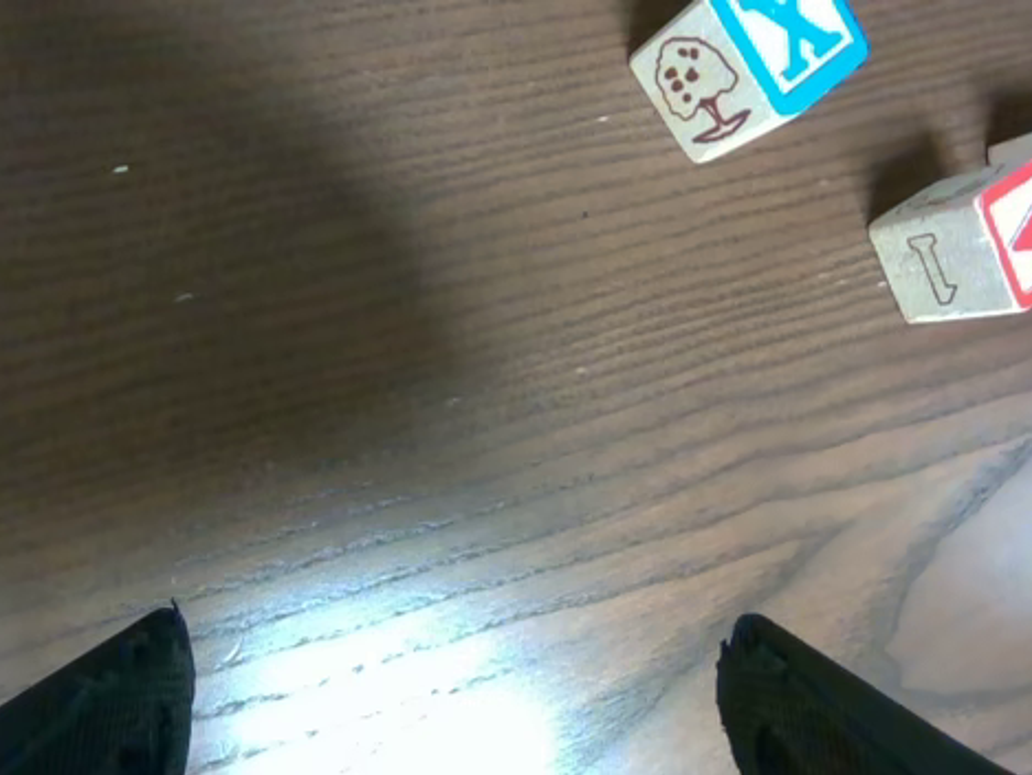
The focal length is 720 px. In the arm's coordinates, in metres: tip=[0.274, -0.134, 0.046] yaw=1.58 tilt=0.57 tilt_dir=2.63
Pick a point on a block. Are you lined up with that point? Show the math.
Block: pixel (984, 243)
Going straight down, the gripper lands at: (370, 564)
Offset right in the picture ≈ 0.135 m
Offset up in the picture ≈ 0.073 m
Picture right, in the arm's axes = (cos(yaw), sin(yaw)) = (cos(1.58), sin(1.58)) = (-0.009, 1.000)
Picture up, in the arm's axes = (-sin(yaw), cos(yaw)) = (-1.000, -0.009)
Move = offset right · picture right + offset up · picture up = 0.135 · (-0.009, 1.000) + 0.073 · (-1.000, -0.009) = (-0.074, 0.134) m
Goal = tip + move = (0.274, -0.134) + (-0.074, 0.134) = (0.200, 0.000) m
Distance to move = √((-0.074)² + 0.134²) = 0.153 m
Lined up (within 0.02 m)? 0.153 ≥ 0.02, so no
